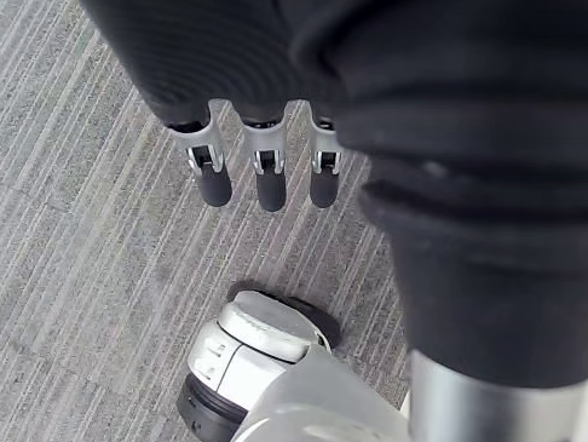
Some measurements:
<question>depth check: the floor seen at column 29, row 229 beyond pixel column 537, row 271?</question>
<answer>yes</answer>
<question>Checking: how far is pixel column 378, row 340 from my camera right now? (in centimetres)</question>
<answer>Roughly 60.0 cm.</answer>
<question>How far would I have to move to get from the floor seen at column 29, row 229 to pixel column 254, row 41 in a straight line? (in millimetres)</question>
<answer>Looks like 728 mm.</answer>
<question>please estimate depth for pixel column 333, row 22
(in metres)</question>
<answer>About 0.063 m.</answer>
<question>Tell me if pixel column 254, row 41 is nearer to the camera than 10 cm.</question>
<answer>yes</answer>
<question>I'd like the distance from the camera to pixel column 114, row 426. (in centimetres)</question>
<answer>It's about 61.1 cm away.</answer>
